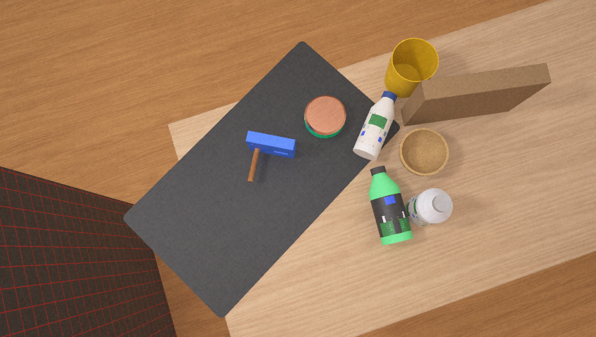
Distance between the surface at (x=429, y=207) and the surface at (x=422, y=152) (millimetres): 174
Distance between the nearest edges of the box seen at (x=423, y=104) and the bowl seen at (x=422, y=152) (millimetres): 20
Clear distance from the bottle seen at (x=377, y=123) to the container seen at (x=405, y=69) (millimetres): 10
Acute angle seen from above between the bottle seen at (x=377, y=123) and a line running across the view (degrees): 66
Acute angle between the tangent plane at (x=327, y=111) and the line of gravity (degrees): 90
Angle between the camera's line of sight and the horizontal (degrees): 79
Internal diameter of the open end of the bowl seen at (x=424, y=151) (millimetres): 87
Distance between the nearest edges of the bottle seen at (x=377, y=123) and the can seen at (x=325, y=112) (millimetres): 37
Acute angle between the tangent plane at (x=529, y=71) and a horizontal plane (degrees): 0
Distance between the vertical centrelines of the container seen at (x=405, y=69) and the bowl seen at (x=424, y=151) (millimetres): 169
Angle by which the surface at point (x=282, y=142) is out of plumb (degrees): 90
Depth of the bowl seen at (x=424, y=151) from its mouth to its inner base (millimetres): 45
